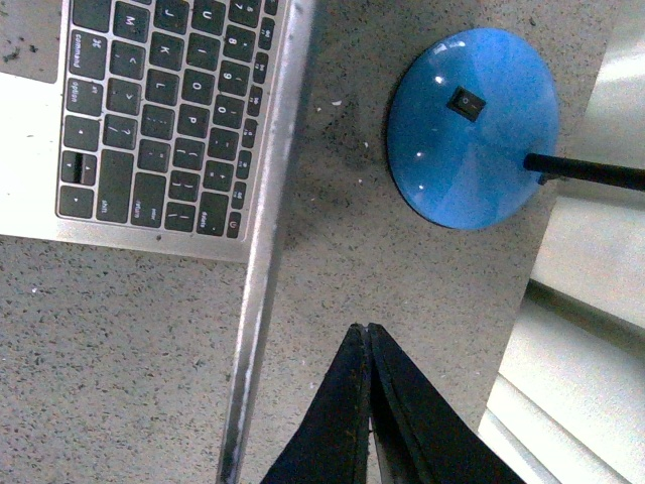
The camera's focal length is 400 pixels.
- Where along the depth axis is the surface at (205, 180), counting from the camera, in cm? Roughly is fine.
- Estimated at 24cm.
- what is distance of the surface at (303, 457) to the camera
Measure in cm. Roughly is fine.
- I'd say 6cm.
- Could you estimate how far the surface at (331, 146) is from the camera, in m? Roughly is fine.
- Close to 0.27m.
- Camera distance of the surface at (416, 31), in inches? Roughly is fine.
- The surface at (416, 31) sits about 11in away.
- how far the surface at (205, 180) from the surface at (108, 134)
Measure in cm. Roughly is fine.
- About 6cm.
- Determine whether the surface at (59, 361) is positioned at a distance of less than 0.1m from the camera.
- Nope.
